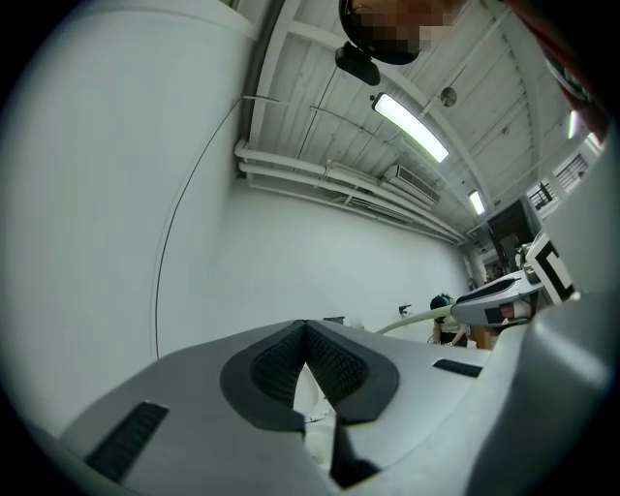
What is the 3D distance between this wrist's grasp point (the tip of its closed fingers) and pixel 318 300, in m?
1.310

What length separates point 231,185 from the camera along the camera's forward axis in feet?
4.921

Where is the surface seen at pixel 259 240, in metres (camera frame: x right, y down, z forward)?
(-0.486, -0.075, 1.407)

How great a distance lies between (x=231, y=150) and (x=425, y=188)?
2.710 meters

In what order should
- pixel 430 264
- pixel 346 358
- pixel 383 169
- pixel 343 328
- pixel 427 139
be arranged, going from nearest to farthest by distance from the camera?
pixel 346 358, pixel 343 328, pixel 427 139, pixel 383 169, pixel 430 264

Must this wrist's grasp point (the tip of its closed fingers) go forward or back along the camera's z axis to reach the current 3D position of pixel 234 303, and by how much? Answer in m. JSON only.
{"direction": "forward", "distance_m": 0.970}

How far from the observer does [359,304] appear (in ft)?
4.821

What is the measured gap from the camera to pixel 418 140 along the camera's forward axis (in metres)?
1.115

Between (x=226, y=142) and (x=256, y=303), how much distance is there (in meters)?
1.358

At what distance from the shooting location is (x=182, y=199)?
0.545 m

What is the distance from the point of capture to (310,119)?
1.280 m

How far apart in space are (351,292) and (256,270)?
3.273 ft

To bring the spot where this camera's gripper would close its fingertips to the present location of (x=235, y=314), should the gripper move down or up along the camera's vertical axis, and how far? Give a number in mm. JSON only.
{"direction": "down", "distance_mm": 476}

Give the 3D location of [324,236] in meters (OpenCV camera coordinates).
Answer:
(0.187, -0.136, 1.719)

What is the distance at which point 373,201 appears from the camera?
1941 mm

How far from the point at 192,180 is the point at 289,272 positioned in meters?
1.052

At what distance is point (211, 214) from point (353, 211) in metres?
1.863

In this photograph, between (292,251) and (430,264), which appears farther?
(430,264)

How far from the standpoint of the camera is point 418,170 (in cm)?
180.9

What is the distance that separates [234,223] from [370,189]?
1.673 m

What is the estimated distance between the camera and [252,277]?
4.029 ft

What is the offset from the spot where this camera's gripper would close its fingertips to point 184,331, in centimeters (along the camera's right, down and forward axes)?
(-70.6, 41.9, 50.2)

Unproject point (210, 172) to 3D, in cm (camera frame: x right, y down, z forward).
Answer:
(-66.0, -51.2, 82.1)

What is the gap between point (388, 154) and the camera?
1629 millimetres

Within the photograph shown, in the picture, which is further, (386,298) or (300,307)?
(386,298)

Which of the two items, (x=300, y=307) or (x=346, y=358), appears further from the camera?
(x=300, y=307)

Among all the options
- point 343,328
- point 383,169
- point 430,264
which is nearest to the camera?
point 343,328
